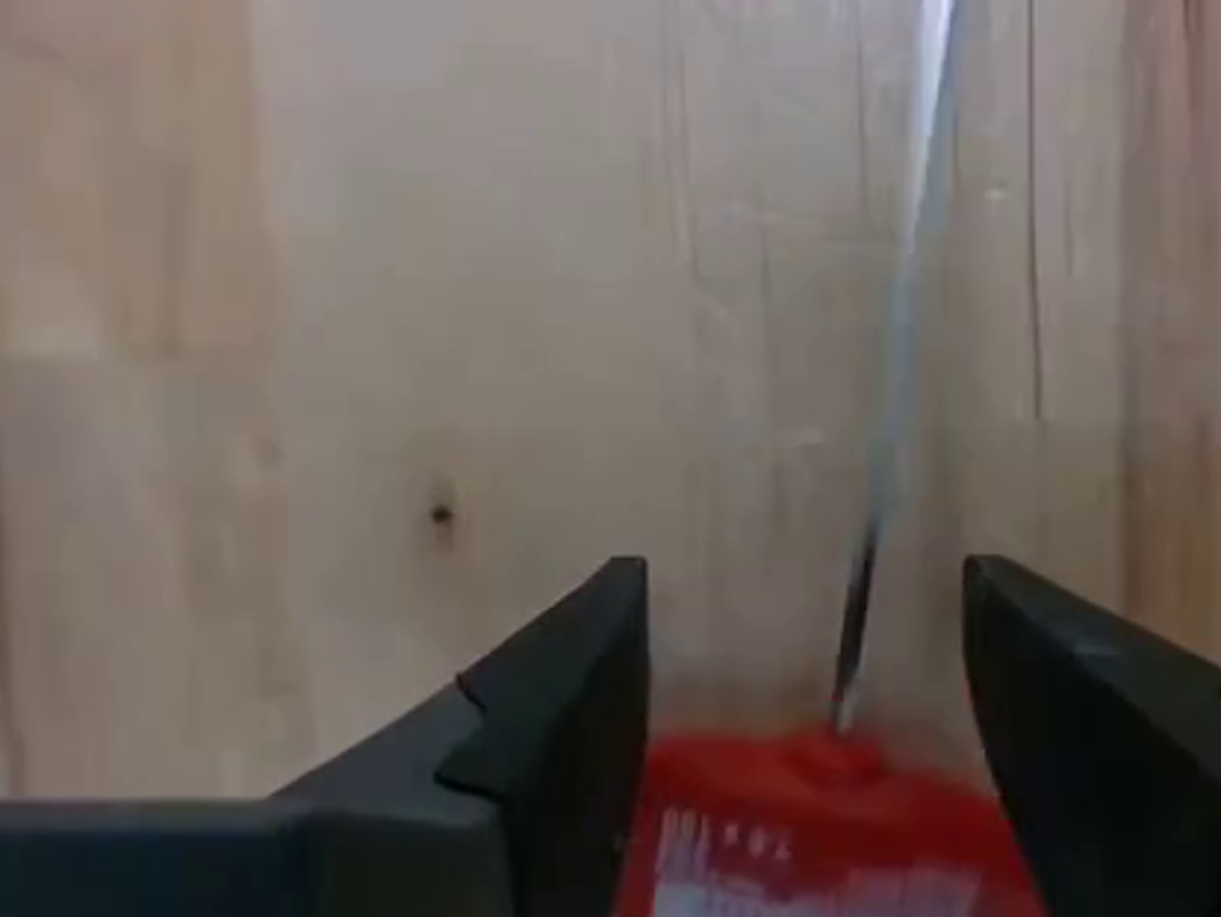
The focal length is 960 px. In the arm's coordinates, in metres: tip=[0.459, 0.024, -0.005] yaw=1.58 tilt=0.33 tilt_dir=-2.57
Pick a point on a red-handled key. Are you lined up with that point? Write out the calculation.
Red-handled key: at (812, 830)
Where the gripper would land: (820, 605)
Gap right in the image ≈ 0.001 m
Gap up in the image ≈ -0.024 m
Image right, in the arm's axes = (cos(yaw), sin(yaw)) = (cos(1.58), sin(1.58)) = (-0.009, 1.000)
Image up, in the arm's axes = (-sin(yaw), cos(yaw)) = (-1.000, -0.009)
Move = gap right × image right + gap up × image up = 0.001 × (-0.009, 1.000) + (-0.024) × (-1.000, -0.009) = (0.024, 0.001) m
Target = tip + move = (0.459, 0.024) + (0.024, 0.001) = (0.483, 0.025) m
Length of the move = √(0.024² + 0.001²) = 0.024 m
Lined up (within 0.02 m)? 0.024 ≥ 0.02, so no
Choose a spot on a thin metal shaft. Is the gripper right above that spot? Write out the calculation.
Thin metal shaft: at (903, 343)
Where the gripper would land: (820, 605)
Gap right in the image ≈ 0.009 m
Gap up in the image ≈ 0.029 m
Image right, in the arm's axes = (cos(yaw), sin(yaw)) = (cos(1.58), sin(1.58)) = (-0.009, 1.000)
Image up, in the arm's axes = (-sin(yaw), cos(yaw)) = (-1.000, -0.009)
Move = gap right × image right + gap up × image up = 0.009 × (-0.009, 1.000) + 0.029 × (-1.000, -0.009) = (-0.029, 0.009) m
Target = tip + move = (0.459, 0.024) + (-0.029, 0.009) = (0.430, 0.033) m
Length of the move = √((-0.029)² + 0.009²) = 0.030 m
Lined up (within 0.02 m)? 0.030 ≥ 0.02, so no
